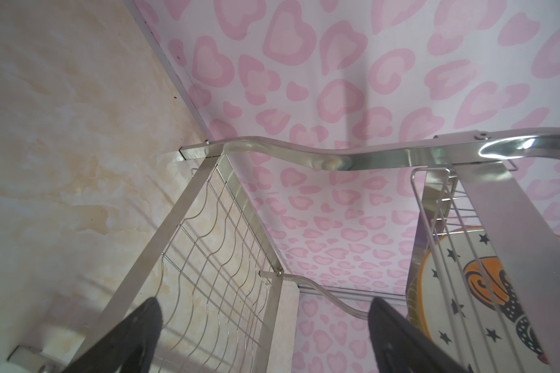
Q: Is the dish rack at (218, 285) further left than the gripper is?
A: yes
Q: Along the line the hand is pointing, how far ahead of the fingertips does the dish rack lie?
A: 22 cm
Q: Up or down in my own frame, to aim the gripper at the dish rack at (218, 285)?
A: down
